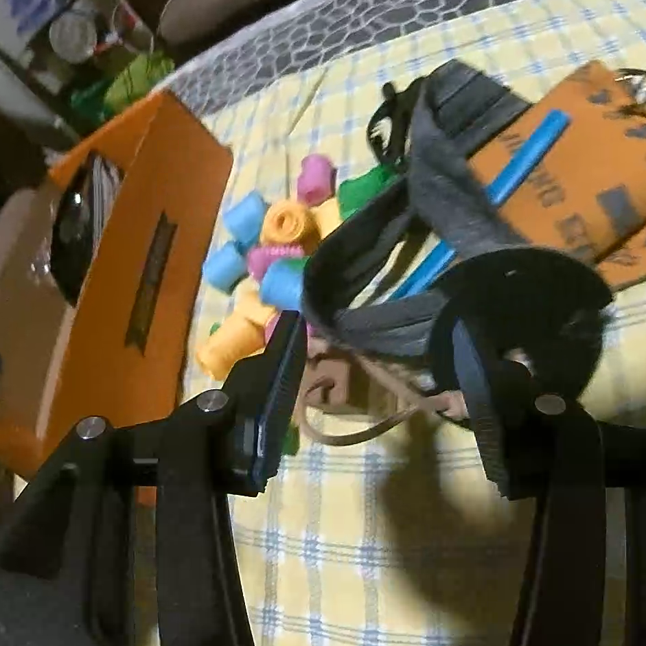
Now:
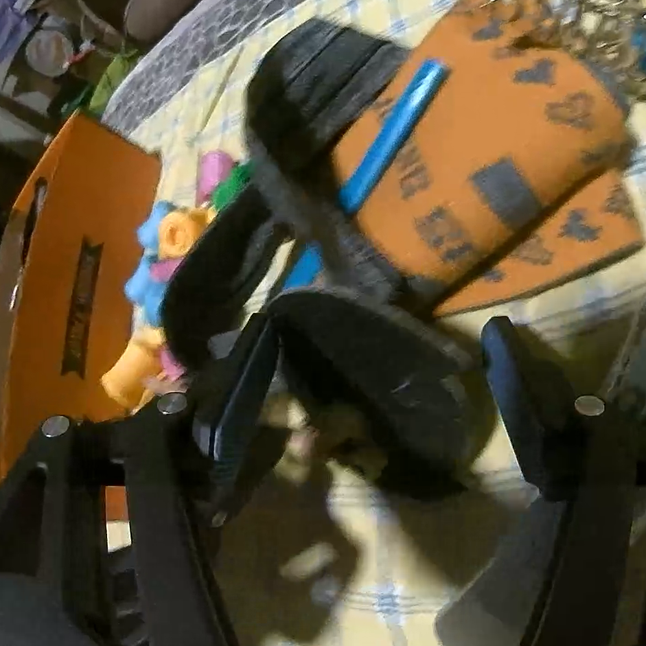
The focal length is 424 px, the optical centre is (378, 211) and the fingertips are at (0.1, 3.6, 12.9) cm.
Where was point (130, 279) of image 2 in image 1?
[206, 261]
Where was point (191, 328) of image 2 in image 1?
[329, 303]
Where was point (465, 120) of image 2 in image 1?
[589, 157]
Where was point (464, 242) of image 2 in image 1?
[589, 242]
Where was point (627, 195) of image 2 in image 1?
out of view
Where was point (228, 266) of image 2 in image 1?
[354, 253]
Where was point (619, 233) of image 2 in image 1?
out of view
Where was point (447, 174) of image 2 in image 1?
[577, 192]
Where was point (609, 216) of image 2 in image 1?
out of view
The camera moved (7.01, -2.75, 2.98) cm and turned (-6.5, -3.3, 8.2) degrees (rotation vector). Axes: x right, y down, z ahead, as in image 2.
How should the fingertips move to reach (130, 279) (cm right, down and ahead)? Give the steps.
In image 1: (206, 261)
Lens distortion: too large to triangulate
Depth ≈ 24.1 cm
Right of the camera ≈ -16.2 cm
Down from the camera ≈ 4.4 cm
From the fingertips = (right, down, depth) - fingertips = (-16.2, 4.4, 24.1) - (0.1, 3.6, 12.9) = (-16.3, 0.8, 11.2) cm
Would the fingertips close on that exact spot? no
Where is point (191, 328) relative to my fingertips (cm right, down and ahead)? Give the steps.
In image 1: (329, 303)
Lens distortion: too large to triangulate
Depth ≈ 15.9 cm
Right of the camera ≈ -7.7 cm
Down from the camera ≈ 4.9 cm
From the fingertips = (right, down, depth) - fingertips = (-7.7, 4.9, 15.9) - (0.1, 3.6, 12.9) = (-7.8, 1.3, 3.0) cm
Would the fingertips close on that exact spot? no
